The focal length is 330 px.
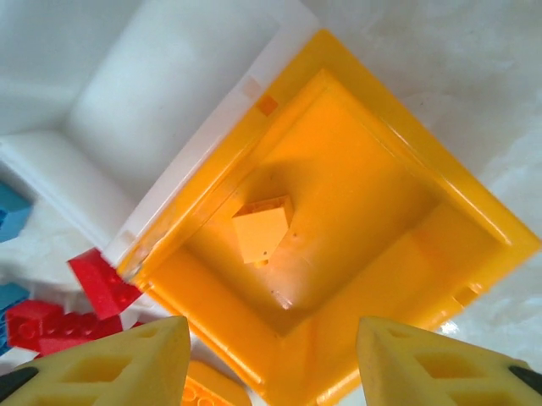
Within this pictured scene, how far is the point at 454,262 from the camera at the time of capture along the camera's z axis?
0.487 feet

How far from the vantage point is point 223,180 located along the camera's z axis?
0.146 metres

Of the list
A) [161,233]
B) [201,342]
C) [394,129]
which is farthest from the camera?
[201,342]

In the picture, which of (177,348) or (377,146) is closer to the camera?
(177,348)

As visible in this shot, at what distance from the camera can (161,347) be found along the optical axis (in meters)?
0.072

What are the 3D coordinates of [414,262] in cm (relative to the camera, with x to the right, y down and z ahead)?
(7.6, 3.0, 17.5)

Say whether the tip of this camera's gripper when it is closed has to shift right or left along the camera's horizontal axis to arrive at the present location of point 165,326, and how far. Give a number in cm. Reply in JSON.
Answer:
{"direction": "left", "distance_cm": 2.7}

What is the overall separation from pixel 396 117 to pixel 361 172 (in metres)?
0.080

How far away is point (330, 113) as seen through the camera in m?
0.198

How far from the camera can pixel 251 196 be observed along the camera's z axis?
21.8 cm

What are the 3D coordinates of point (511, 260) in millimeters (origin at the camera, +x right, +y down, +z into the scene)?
(94, 21, 129)

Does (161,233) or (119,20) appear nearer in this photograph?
(161,233)

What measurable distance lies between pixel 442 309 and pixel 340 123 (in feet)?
0.378

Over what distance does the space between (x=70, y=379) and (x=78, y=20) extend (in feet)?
0.594

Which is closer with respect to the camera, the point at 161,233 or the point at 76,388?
the point at 76,388

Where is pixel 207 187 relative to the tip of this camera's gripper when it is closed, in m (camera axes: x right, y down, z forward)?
(-0.027, -0.043, 0.048)

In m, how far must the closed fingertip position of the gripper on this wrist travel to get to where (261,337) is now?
0.143

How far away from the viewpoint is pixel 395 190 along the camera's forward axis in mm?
202

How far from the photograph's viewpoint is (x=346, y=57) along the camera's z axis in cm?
12.2

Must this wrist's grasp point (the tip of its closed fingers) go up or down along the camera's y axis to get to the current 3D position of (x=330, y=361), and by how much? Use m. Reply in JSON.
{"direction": "down", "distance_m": 0.044}

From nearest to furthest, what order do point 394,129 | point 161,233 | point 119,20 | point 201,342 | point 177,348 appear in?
point 177,348
point 394,129
point 161,233
point 119,20
point 201,342

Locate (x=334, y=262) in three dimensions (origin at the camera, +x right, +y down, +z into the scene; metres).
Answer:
(0.041, 0.037, 0.219)

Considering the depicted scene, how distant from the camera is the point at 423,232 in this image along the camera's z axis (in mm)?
191

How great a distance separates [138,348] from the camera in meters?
0.071

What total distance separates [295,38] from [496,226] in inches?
4.16

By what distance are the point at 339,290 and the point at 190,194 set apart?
5.08 inches

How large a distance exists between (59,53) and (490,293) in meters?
0.290
